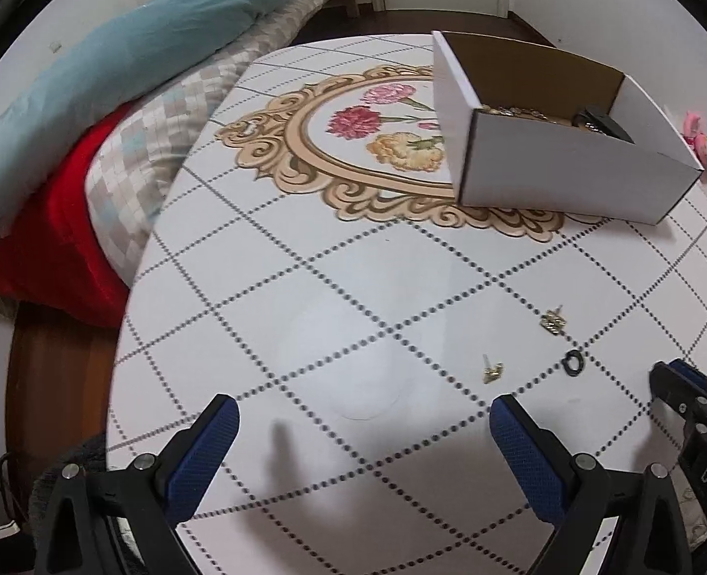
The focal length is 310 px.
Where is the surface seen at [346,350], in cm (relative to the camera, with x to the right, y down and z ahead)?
(-0.4, 3.2, 15.1)

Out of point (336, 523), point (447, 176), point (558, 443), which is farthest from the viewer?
point (447, 176)

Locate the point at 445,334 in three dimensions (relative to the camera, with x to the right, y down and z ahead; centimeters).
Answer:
(4.6, 2.3, 14.7)

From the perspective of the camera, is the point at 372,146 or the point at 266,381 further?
the point at 372,146

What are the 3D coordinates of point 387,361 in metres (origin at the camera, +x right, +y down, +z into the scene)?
(0.016, 0.036, 0.146)

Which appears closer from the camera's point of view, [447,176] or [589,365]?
[589,365]

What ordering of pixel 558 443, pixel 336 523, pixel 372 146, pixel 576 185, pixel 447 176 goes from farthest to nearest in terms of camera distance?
1. pixel 372 146
2. pixel 447 176
3. pixel 576 185
4. pixel 336 523
5. pixel 558 443

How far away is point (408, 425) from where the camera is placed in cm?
13.2

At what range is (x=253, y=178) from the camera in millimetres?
213

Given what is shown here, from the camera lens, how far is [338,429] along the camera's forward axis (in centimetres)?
13.6

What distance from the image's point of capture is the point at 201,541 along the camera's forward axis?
115 mm

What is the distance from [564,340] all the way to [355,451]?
123mm

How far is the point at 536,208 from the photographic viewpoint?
16.5 cm

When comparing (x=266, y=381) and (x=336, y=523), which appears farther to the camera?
(x=266, y=381)

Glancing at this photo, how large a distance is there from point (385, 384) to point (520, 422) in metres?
0.071

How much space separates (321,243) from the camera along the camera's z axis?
17.9 cm

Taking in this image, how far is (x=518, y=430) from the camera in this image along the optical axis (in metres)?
0.081

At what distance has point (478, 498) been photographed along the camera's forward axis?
0.111m

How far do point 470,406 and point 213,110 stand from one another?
1.394ft

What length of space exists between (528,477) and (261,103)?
346 millimetres

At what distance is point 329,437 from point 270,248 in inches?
4.53

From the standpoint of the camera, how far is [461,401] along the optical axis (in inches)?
5.20

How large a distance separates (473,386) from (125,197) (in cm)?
34.2
